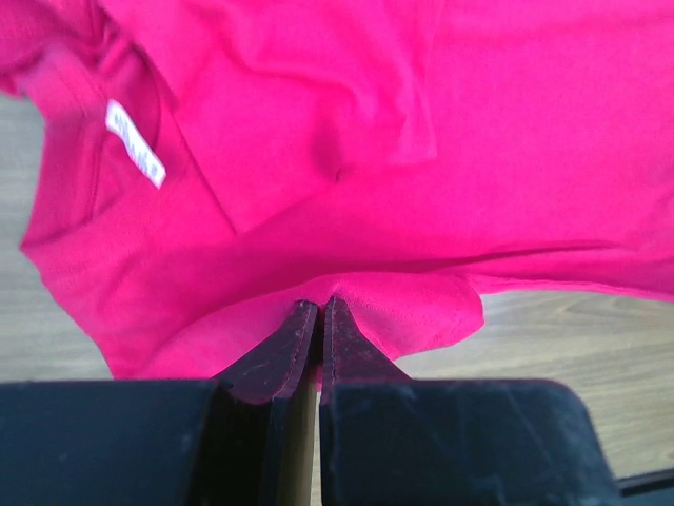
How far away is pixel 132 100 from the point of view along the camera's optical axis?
0.212 meters

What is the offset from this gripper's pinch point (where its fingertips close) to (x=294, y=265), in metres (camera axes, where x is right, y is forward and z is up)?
(-0.024, 0.118, 0.012)

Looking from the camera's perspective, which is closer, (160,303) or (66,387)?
(66,387)

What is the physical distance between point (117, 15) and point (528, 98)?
245mm

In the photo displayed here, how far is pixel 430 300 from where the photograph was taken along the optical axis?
177mm

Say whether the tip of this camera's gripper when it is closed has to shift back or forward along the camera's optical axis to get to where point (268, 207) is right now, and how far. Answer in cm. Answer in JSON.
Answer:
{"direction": "forward", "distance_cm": 10.1}

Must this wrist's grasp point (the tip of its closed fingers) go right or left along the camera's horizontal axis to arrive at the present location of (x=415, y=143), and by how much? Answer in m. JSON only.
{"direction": "right", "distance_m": 0.052}

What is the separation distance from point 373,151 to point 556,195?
0.154 meters

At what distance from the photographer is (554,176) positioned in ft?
0.970

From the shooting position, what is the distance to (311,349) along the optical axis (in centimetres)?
10.7

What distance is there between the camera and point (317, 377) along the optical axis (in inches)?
4.88

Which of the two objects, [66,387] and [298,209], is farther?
[298,209]

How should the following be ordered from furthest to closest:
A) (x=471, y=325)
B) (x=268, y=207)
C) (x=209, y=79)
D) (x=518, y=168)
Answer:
(x=518, y=168), (x=268, y=207), (x=209, y=79), (x=471, y=325)

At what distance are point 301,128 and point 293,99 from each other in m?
0.016

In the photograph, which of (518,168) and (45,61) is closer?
(45,61)

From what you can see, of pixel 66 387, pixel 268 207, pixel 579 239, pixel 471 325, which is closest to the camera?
pixel 66 387

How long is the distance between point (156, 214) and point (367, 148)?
5.04 inches

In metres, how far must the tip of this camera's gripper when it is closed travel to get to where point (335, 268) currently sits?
0.125

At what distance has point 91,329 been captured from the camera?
242 mm

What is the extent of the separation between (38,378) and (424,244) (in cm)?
26.5

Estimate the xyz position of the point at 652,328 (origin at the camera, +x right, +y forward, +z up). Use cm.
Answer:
(27.5, 35.9, -6.1)

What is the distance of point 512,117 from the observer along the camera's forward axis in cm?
27.7

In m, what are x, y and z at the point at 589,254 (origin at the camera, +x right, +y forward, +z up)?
(0.193, 0.316, 0.003)

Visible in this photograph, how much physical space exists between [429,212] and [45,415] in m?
0.266

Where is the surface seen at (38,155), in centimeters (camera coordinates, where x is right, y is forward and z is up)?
(-16.7, 22.6, 5.7)

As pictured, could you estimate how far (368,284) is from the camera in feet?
0.533

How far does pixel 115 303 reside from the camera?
0.793 ft
